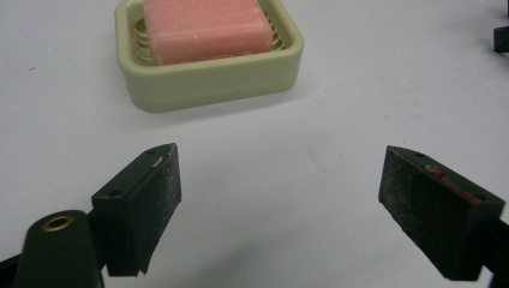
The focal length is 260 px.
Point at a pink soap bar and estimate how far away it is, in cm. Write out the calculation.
Pixel: (198, 29)
Edges: (147, 32), (271, 32)
Span in pixels = 271 − 147 = 124 px
True span ≈ 7.6 cm
Depth = focal length × true span ÷ span in pixels = 260 × 7.6 ÷ 124 = 15.9 cm
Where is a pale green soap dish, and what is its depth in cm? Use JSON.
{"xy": [175, 87], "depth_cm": 16.1}
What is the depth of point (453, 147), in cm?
18.8
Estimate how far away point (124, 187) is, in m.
0.07
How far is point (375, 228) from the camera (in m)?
0.15
